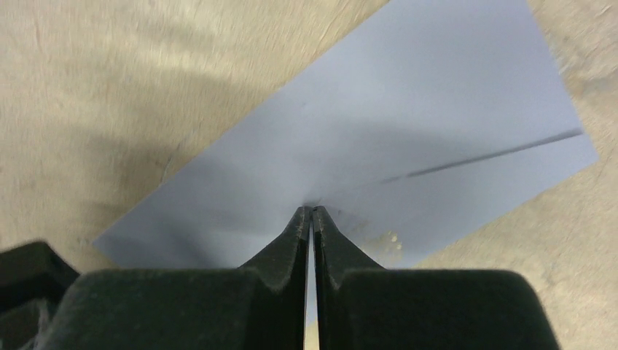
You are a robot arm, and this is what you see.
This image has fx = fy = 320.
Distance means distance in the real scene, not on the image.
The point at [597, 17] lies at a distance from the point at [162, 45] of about 17.4 cm.
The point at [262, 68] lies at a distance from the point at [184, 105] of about 3.7 cm.
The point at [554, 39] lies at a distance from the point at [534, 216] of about 8.2 cm.
